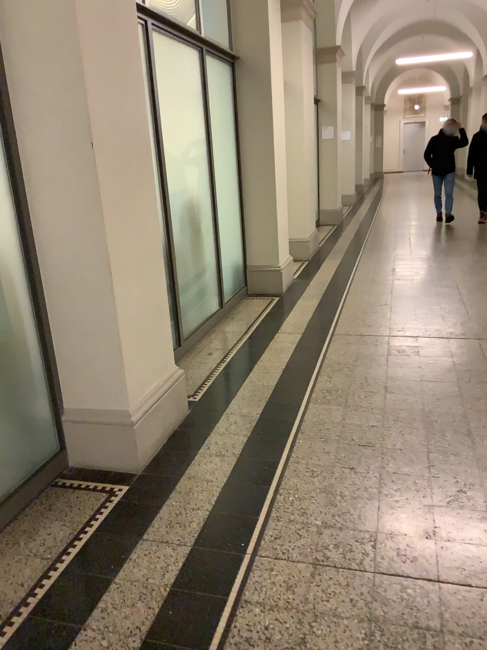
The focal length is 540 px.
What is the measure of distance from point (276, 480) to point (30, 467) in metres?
1.04

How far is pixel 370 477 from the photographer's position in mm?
2277

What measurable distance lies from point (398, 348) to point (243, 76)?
115 inches

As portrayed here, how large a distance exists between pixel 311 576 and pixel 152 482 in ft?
2.81

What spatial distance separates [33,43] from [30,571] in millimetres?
1896

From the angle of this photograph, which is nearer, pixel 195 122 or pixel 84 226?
pixel 84 226

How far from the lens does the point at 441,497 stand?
211cm

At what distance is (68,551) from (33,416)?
1.99 ft

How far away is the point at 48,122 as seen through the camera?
6.83 ft

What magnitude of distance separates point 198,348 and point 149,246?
4.76ft

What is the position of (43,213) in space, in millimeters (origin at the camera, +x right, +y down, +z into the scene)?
(-816, -428, 2211)

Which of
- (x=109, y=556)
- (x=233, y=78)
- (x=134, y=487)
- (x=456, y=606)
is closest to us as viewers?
(x=456, y=606)

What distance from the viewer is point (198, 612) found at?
1661 millimetres

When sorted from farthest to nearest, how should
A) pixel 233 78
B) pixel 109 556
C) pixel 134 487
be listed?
1. pixel 233 78
2. pixel 134 487
3. pixel 109 556

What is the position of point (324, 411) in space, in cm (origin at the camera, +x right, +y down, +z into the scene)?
(44, 50, 290)

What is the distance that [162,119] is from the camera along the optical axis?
352 cm

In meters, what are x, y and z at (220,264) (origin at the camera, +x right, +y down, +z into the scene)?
(-0.19, -0.47, 4.69)

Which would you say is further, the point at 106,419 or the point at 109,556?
the point at 106,419

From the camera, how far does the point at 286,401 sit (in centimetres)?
305

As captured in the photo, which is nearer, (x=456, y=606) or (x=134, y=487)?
(x=456, y=606)

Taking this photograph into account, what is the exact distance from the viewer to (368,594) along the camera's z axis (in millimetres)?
1686

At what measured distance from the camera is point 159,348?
2664 millimetres

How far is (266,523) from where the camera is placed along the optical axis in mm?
2035
